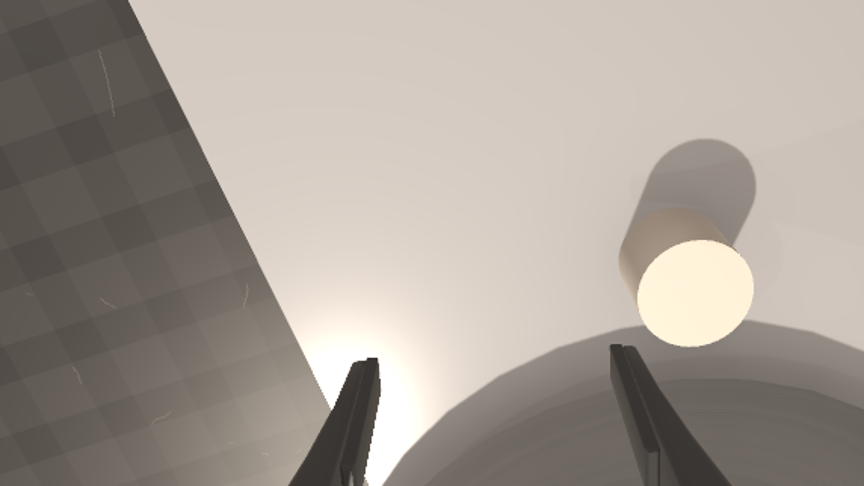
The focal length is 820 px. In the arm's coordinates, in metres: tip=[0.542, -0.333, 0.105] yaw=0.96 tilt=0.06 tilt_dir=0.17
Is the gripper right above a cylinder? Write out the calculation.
Cylinder: pixel (685, 276)
Spot straight below the gripper: (470, 178)
Error right in the image ≈ 0.061 m
Error up in the image ≈ -0.027 m
Image right, in the arm's axes = (cos(yaw), sin(yaw)) = (cos(0.96), sin(0.96)) = (0.574, 0.819)
Image up, in the arm's axes = (-sin(yaw), cos(yaw)) = (-0.819, 0.574)
Move = error right × image right + error up × image up = 0.061 × (0.574, 0.819) + (-0.027) × (-0.819, 0.574) = (0.057, 0.034) m
Target = tip + move = (0.542, -0.333) + (0.057, 0.034) = (0.599, -0.299) m
Distance to move = √(0.057² + 0.034²) = 0.066 m
Lined up (within 0.02 m)? 0.066 ≥ 0.02, so no
